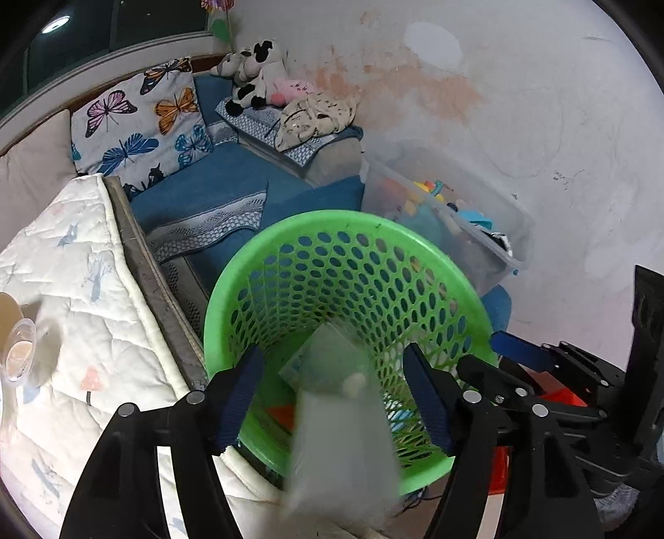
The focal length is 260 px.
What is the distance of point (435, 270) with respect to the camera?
278mm

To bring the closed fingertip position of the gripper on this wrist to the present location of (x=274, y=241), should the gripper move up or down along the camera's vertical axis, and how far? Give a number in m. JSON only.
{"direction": "up", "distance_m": 0.073}

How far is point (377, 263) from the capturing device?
31.5cm

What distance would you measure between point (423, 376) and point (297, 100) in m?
0.991

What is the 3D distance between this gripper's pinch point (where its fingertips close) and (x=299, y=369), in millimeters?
243

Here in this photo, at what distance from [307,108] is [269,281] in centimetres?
75.5

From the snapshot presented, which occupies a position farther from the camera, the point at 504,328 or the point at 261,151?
the point at 261,151

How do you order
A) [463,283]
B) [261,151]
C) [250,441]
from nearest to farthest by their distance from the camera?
[250,441], [463,283], [261,151]

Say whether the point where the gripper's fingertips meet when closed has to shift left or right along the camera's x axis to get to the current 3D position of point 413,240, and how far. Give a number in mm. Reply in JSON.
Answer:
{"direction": "right", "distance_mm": 95}

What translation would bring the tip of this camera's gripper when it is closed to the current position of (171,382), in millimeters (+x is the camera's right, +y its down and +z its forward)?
(-112, 36, 14)

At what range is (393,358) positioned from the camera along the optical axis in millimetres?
370

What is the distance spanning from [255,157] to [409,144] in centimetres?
61.4

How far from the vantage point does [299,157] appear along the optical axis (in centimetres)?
76.1

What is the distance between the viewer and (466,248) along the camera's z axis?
483 mm

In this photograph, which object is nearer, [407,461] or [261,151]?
[407,461]

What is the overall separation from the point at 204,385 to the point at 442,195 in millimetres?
765

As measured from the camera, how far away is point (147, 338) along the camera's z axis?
6.28 inches

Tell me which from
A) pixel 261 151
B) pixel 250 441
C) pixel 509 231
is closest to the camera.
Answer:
pixel 250 441

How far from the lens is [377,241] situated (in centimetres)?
29.3

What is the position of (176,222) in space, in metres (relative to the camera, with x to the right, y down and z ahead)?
(-0.463, -0.179, 0.649)

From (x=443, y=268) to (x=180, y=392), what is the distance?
281mm

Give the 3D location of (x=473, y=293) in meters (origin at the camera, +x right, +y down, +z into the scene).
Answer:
(0.158, 0.013, 0.253)

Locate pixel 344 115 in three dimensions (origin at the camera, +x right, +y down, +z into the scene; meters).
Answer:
(0.045, -0.575, 0.743)

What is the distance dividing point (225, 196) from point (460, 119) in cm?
76.8

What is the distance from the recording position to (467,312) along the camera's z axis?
9.93 inches

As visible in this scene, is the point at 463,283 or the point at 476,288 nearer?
the point at 463,283

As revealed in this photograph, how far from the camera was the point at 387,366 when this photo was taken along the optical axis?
1.249ft
